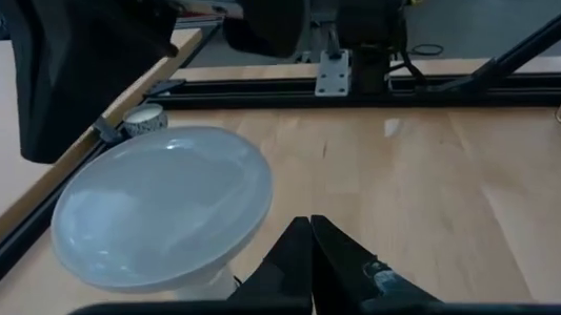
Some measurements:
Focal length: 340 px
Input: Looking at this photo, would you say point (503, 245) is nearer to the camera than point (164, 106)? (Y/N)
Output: Y
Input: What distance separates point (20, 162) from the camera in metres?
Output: 0.476
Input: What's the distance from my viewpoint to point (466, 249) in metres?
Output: 0.303
